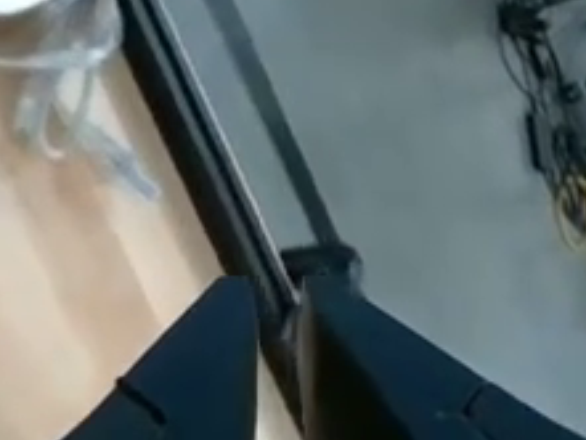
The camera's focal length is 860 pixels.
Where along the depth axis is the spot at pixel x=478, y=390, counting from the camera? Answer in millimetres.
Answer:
Looks like 76 mm.
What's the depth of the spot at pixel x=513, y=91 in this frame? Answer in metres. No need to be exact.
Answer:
Maybe 2.71 m.
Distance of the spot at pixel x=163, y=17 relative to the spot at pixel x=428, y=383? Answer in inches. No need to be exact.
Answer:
Best guess: 14 in.
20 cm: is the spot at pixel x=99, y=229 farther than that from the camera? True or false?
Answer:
True
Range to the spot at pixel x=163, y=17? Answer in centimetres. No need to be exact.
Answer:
41 cm.
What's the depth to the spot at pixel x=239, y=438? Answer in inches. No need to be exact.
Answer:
Its depth is about 3 in.
